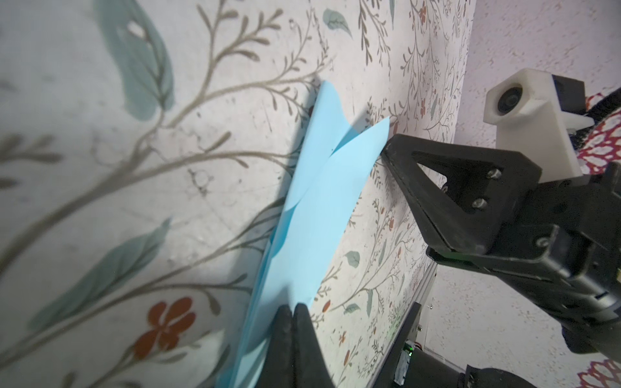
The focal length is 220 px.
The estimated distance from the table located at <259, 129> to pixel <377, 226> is 135 millimetres.
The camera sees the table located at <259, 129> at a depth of 73 millimetres.
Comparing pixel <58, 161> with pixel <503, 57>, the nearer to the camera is pixel <58, 161>.
